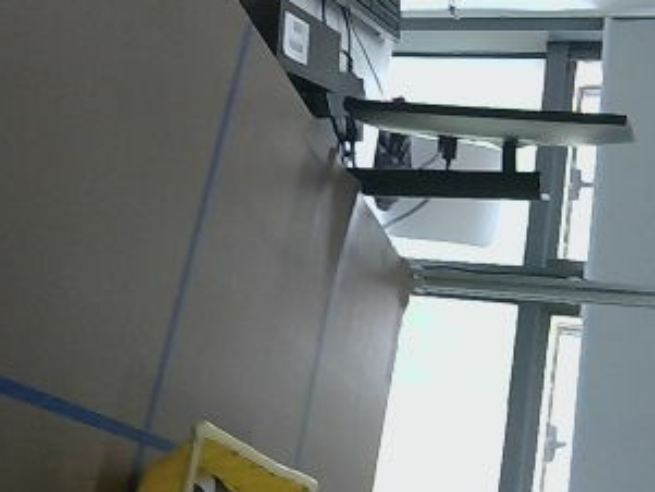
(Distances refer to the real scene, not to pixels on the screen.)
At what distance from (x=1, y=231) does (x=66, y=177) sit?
82mm

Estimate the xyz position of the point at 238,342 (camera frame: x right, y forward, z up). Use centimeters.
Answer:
(-9.4, 107.7, -10.2)

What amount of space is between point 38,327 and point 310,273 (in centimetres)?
56.7

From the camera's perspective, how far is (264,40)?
3.653 ft

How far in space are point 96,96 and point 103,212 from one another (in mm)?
94

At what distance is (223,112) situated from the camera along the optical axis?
38.61 inches

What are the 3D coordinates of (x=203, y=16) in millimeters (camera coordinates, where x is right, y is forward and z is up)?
(-114, 922, 211)

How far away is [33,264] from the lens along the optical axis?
2.389ft

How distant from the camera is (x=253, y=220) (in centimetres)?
108.0

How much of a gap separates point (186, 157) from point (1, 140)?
26.8cm

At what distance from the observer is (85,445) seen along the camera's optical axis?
2.707 ft

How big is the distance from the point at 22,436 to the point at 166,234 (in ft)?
0.760

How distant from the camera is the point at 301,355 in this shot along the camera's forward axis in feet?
4.177

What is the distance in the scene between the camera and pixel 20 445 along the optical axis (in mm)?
741

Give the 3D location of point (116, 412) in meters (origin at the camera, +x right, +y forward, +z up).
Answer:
(-0.176, 0.860, -0.139)

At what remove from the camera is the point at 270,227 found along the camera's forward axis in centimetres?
113.1

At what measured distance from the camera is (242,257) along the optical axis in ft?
3.497
